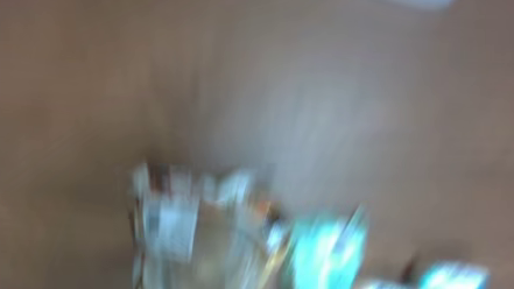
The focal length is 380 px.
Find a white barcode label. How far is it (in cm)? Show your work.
Location: (169, 213)
Edges: (164, 256), (172, 197)
Size in the image = sqrt((172 - 164)^2 + (256 - 197)^2) = 60 px
True size: about 4.9 cm
Depth = focal length * true size / size in the image = 380 * 4.9 / 60 = 31.0 cm
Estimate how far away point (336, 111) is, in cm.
34.2
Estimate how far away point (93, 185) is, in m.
0.34
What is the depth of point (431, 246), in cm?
35.0
